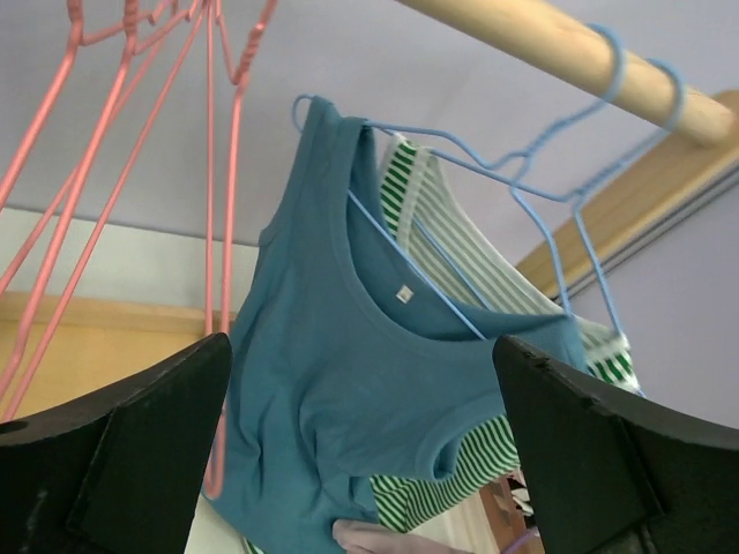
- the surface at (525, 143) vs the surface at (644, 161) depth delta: 0.33 m.
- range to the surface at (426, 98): 0.59 m.
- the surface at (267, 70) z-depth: 0.52 m.
